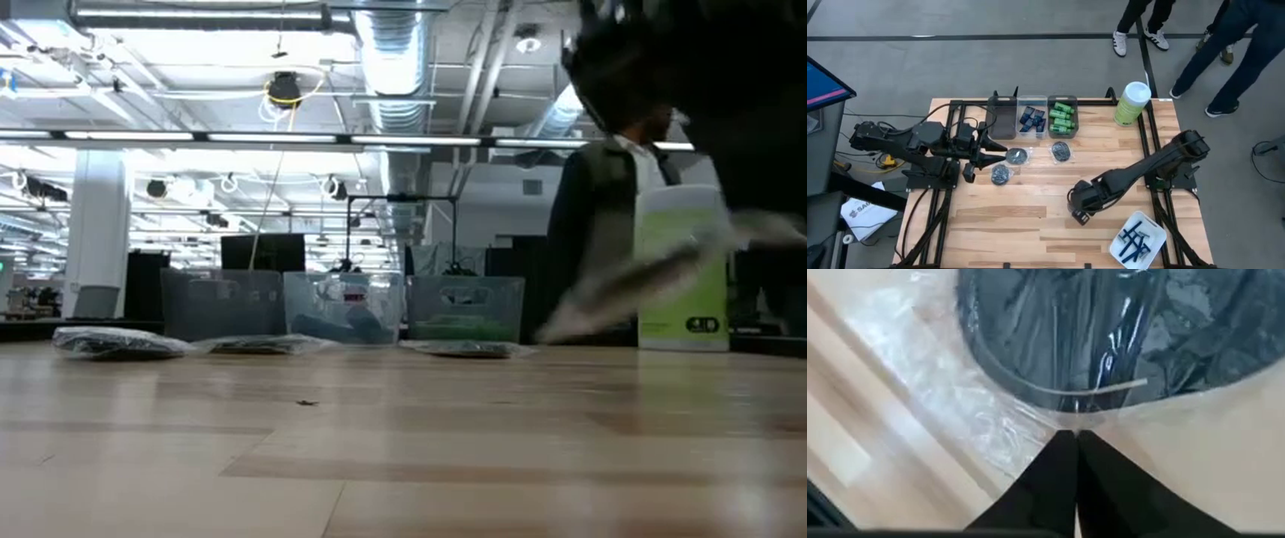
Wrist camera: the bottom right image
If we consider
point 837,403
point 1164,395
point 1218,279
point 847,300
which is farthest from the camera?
point 837,403

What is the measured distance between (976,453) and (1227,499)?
0.119 meters

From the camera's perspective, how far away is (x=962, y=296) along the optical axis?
0.588 feet

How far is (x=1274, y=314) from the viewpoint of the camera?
0.486 feet

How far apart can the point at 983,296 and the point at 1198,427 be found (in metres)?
0.105

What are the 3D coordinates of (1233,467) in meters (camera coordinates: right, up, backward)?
(0.079, -0.027, -0.178)

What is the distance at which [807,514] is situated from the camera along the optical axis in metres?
0.274

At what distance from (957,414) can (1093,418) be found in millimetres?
69

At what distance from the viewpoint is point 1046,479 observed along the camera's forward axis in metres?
0.076

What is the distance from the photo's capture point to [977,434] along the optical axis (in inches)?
8.21

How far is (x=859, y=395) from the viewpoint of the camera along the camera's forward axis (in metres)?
0.221

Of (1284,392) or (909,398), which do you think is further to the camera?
(909,398)

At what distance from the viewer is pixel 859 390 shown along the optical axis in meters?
0.219

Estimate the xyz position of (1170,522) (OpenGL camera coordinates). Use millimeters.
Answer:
(18, -17, -62)

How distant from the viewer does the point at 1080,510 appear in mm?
93

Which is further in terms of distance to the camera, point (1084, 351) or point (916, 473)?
point (916, 473)

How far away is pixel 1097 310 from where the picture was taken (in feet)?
0.520

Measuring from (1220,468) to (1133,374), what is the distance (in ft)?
0.188

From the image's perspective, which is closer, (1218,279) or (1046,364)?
(1218,279)

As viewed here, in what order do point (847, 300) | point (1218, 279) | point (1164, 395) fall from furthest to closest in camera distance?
point (847, 300) > point (1164, 395) > point (1218, 279)

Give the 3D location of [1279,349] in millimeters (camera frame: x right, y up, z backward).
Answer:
(86, 20, -153)

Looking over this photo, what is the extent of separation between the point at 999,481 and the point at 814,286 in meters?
0.136

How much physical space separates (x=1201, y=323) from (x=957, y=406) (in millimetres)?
118
